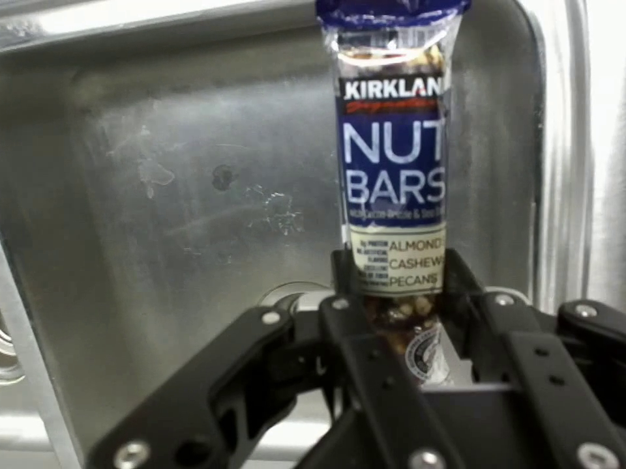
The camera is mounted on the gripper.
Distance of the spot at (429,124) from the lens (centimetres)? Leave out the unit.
13.4
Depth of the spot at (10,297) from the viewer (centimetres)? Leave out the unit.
35.7
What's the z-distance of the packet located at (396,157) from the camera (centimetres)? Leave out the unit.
13.8
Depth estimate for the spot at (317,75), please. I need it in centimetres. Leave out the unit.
38.0
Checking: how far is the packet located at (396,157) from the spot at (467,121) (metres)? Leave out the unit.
0.248
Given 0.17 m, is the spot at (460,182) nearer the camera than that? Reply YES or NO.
NO
